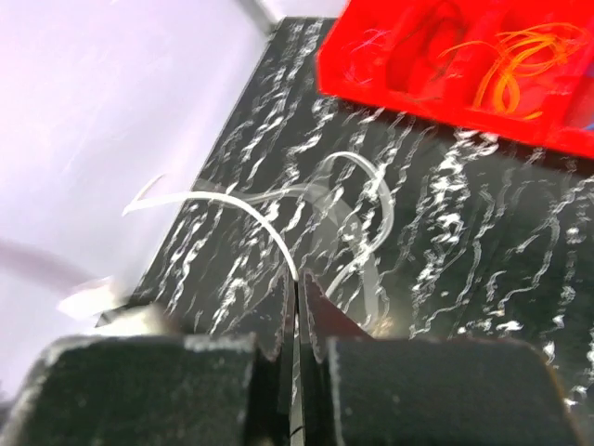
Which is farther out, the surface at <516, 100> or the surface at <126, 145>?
The surface at <126, 145>.

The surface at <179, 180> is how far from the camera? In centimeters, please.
Approximately 81.7 cm.

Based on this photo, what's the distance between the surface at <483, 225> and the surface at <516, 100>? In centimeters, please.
Approximately 17.6 cm.

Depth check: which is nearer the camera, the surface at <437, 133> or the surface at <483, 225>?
The surface at <483, 225>.

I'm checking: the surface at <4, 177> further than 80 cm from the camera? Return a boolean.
False

